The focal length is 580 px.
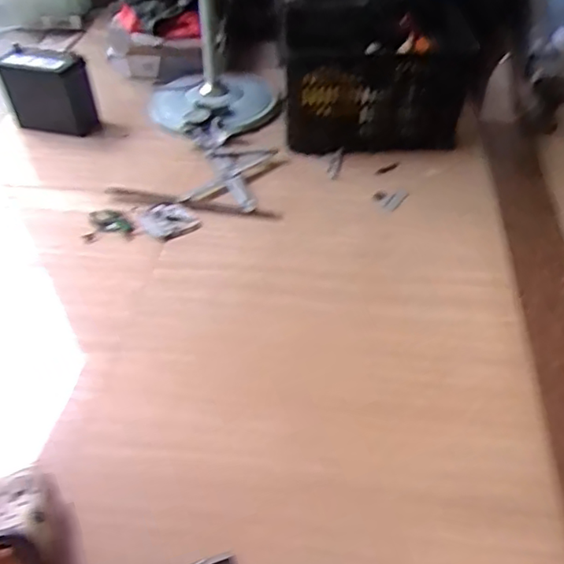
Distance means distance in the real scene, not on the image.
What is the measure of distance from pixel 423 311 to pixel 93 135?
1.01 metres

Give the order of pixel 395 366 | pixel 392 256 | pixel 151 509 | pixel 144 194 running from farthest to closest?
pixel 144 194 → pixel 392 256 → pixel 395 366 → pixel 151 509

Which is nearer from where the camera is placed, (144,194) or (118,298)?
(118,298)

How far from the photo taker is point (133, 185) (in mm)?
1483

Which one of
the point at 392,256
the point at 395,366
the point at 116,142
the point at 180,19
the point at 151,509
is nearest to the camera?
the point at 151,509

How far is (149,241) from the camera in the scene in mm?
1343

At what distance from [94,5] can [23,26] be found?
29.4cm

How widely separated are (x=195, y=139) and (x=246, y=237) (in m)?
0.40

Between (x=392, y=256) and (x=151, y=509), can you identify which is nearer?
(x=151, y=509)

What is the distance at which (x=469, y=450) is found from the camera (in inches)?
37.20

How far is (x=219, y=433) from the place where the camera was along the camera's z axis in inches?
38.90

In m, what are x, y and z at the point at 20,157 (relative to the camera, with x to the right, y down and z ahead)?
(-0.682, -0.324, 1.551)

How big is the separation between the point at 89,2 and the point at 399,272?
1.58m

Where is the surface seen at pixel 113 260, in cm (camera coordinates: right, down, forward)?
(-36.9, -4.7, 128.6)

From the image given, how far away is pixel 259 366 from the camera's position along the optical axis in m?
1.11

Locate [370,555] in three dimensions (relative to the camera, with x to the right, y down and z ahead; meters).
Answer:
(0.130, 0.402, 0.835)

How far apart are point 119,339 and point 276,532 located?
49.6cm

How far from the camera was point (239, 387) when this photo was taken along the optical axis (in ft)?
3.51

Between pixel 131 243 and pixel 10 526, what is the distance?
696 mm

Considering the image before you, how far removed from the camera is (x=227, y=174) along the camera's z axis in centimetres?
148.5

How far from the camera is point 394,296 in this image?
4.112ft

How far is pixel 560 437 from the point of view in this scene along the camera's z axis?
952 millimetres

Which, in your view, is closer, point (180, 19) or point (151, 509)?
point (151, 509)
